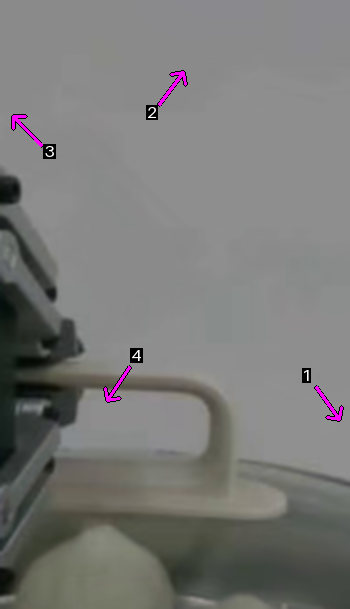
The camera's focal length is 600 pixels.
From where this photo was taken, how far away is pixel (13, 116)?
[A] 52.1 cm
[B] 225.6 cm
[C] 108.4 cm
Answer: [A]
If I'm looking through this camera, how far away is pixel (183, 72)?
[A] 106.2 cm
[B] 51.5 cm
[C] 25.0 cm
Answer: [B]
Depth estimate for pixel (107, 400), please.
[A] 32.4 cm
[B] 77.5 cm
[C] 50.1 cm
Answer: [C]
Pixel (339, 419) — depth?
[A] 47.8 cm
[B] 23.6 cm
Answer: [A]
